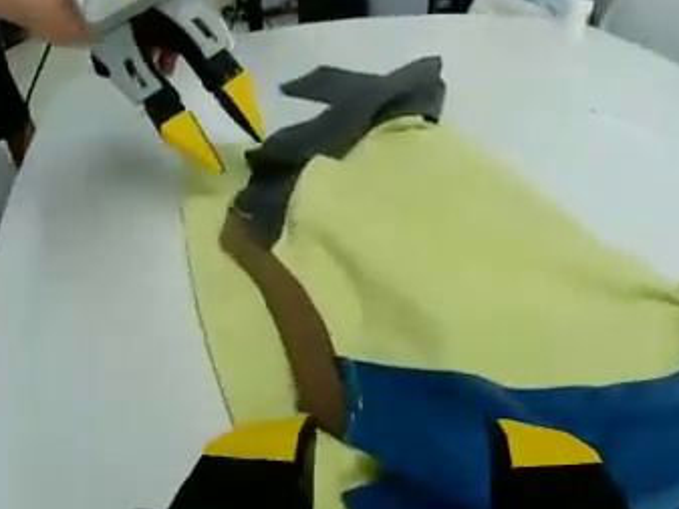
Operator: Report the depth value at the surface at (x=206, y=149). (in centimetres) Answer in a sentence.
Robot: It's about 25.9 centimeters away.
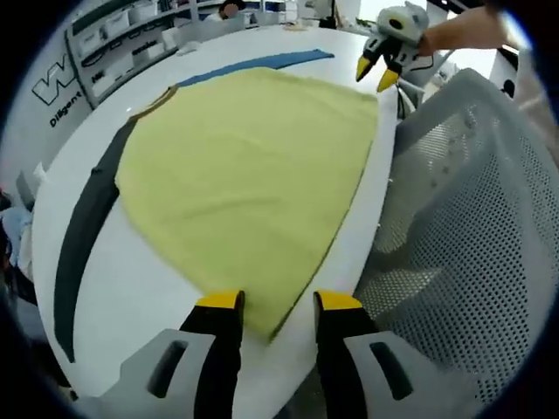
Operator: Report the depth value at the surface at (x=173, y=212). (in centimetres) Answer in a sentence.
Robot: It's about 15.4 centimeters away.
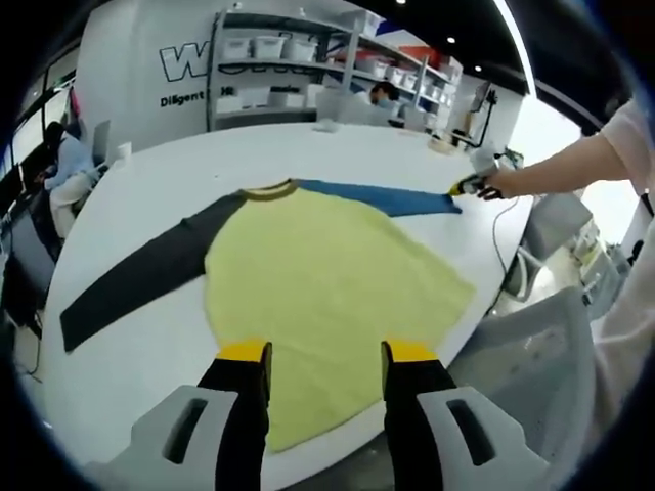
Operator: Report the depth value at the surface at (x=393, y=220). (in centimetres) Answer in a sentence.
Robot: It's about 42.9 centimeters away.
